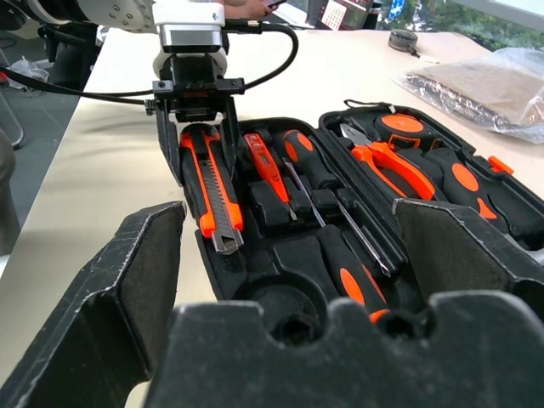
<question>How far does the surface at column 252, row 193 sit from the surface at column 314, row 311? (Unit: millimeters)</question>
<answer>106 mm.</answer>
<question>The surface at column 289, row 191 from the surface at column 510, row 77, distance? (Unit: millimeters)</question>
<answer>455 mm.</answer>
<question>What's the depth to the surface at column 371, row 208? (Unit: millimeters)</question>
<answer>263 mm.</answer>
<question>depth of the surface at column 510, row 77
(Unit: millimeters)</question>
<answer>506 mm.</answer>
